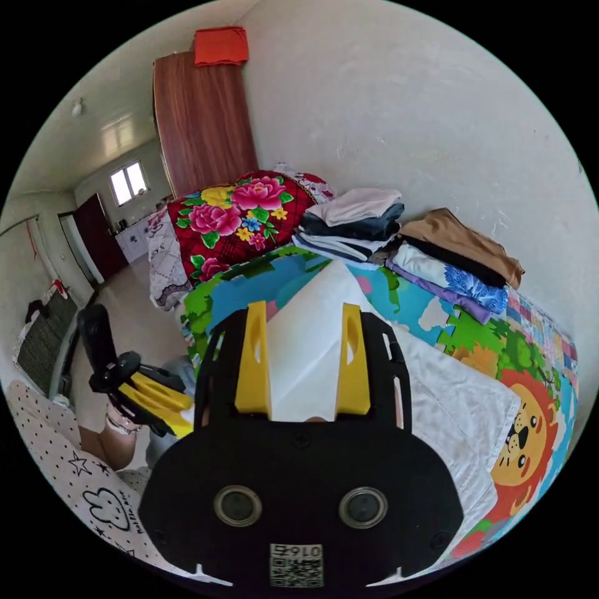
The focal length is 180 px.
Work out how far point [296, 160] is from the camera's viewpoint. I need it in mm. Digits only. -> 1006
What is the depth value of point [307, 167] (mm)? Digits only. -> 990
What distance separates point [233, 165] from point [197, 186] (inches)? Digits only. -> 13
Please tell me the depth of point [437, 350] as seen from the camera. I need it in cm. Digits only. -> 33
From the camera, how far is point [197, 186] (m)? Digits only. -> 1.04
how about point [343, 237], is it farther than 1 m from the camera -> nope
